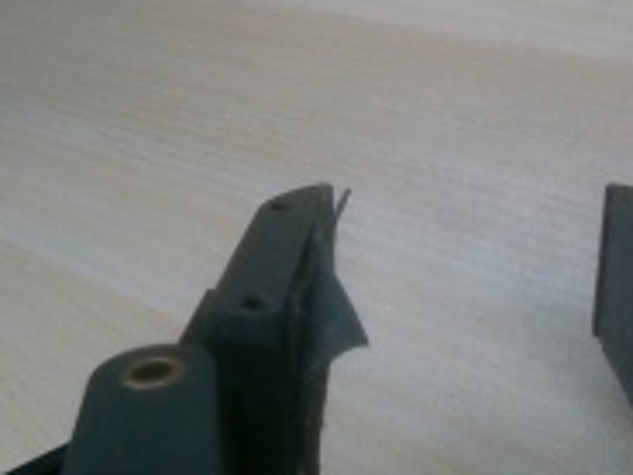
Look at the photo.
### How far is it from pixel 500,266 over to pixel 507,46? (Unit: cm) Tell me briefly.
Taking depth into account, pixel 500,266 and pixel 507,46 are 5.0 centimetres apart.

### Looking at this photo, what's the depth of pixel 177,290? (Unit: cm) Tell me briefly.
From where the picture was taken, pixel 177,290 is about 16.7 centimetres away.

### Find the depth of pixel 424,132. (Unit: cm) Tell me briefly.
Pixel 424,132 lies at roughly 15.6 centimetres from the camera.

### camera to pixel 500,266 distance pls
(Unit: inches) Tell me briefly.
From where the picture was taken, pixel 500,266 is about 5.4 inches away.

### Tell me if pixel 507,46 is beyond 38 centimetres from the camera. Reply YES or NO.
NO

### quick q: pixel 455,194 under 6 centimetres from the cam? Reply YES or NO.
NO

